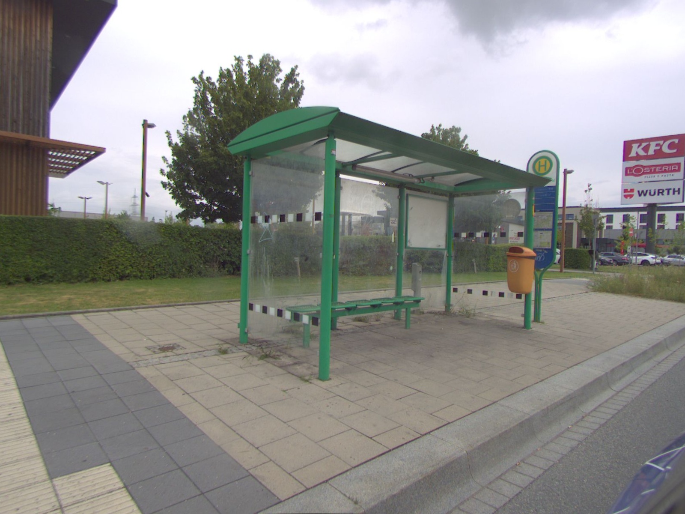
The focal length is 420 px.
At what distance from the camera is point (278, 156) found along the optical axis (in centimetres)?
475

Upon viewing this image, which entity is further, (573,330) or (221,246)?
(221,246)

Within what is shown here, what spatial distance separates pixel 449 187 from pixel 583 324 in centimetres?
321

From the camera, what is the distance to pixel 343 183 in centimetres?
621

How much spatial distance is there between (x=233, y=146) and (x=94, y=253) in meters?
6.47

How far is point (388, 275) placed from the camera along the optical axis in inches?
596

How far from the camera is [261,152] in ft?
16.8

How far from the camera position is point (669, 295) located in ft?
42.4

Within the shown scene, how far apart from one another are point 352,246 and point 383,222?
8561 mm

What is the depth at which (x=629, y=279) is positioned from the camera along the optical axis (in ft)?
46.2

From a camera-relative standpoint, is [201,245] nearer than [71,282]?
No

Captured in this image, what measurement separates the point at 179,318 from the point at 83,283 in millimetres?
4255

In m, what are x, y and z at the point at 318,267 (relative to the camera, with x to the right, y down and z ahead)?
(-0.83, 0.32, 14.33)

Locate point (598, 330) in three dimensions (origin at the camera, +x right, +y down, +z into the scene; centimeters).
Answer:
(411, 114, 712)

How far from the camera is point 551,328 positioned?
7.11 metres

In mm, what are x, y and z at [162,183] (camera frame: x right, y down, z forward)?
(-5443, -2143, 12546)

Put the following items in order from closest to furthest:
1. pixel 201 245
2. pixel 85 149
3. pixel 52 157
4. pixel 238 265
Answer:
1. pixel 201 245
2. pixel 238 265
3. pixel 85 149
4. pixel 52 157

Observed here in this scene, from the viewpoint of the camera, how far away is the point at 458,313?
314 inches

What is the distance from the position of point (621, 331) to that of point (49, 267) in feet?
36.3

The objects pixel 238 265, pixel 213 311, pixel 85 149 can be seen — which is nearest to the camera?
pixel 213 311

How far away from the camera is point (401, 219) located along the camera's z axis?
719 cm

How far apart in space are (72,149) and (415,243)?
13416 mm

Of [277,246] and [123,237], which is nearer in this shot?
[123,237]
